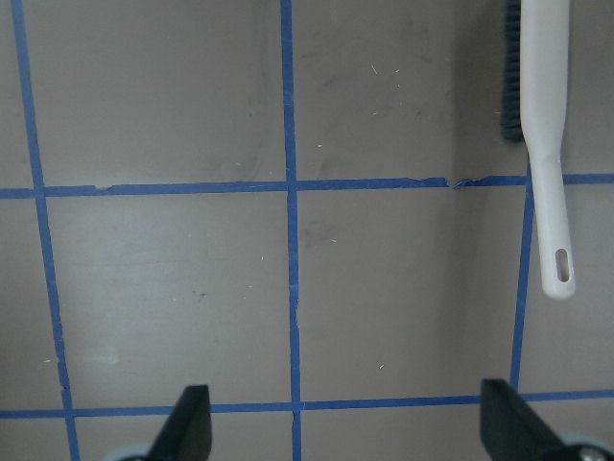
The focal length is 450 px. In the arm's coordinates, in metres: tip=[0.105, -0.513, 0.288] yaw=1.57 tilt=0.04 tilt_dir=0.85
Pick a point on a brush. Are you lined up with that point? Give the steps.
Brush: pixel (533, 100)
Going straight down, the gripper lands at: (313, 251)
Error right in the image ≈ 0.185 m
Error up in the image ≈ 0.133 m
Image right, in the arm's axes = (cos(yaw), sin(yaw)) = (cos(1.57), sin(1.57)) = (0.001, 1.000)
Image up, in the arm's axes = (-sin(yaw), cos(yaw)) = (-1.000, 0.001)
Move = error right × image right + error up × image up = 0.185 × (0.001, 1.000) + 0.133 × (-1.000, 0.001) = (-0.133, 0.185) m
Goal = tip + move = (0.105, -0.513) + (-0.133, 0.185) = (-0.028, -0.328) m
Length of the move = √((-0.133)² + 0.185²) = 0.228 m
Lined up (within 0.02 m)? 0.228 ≥ 0.02, so no
